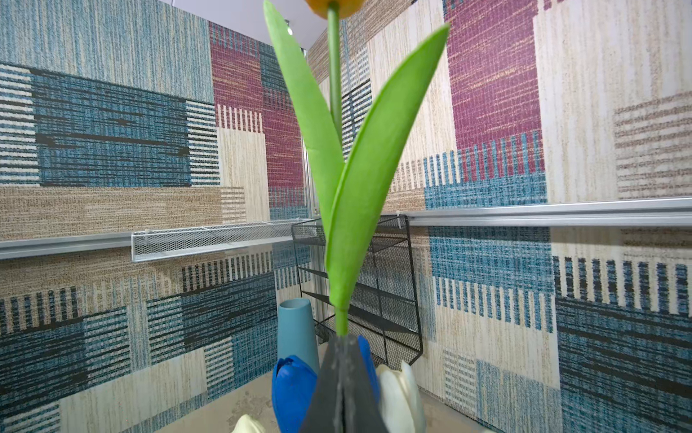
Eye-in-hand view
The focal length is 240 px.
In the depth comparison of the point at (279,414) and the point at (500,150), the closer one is the point at (279,414).
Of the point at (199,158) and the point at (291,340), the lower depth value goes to the point at (291,340).
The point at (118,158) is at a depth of 54.9cm.
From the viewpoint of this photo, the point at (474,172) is 46.4cm away.
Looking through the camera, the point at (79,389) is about 50.1cm away.
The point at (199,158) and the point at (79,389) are 52.6cm apart.
